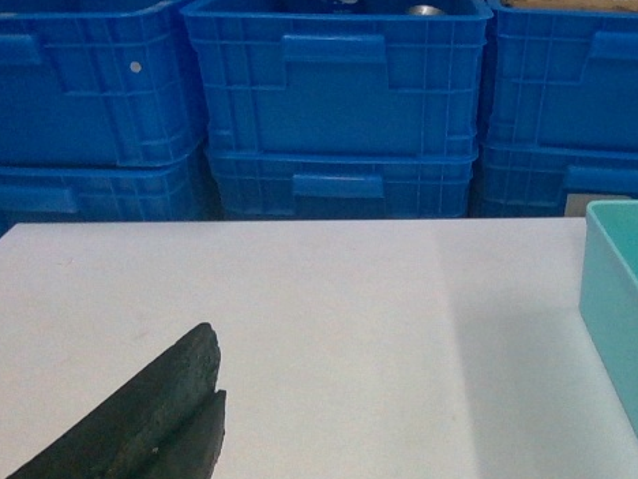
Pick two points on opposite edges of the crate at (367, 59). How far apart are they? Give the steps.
Real size ≈ 29.1 cm
Edge pixels: (199, 59), (480, 59)
Size in pixels = 480 − 199 = 281 px
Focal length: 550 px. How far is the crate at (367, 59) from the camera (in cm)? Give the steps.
Depth = focal length × real size / size in pixels = 550 × 29.1 / 281 = 57.0 cm
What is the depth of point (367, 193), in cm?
62.9
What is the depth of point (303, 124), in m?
0.608
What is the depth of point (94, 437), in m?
0.074
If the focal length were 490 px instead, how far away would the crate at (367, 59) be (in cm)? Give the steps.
Depth = focal length × real size / size in pixels = 490 × 29.1 / 281 = 50.7 cm
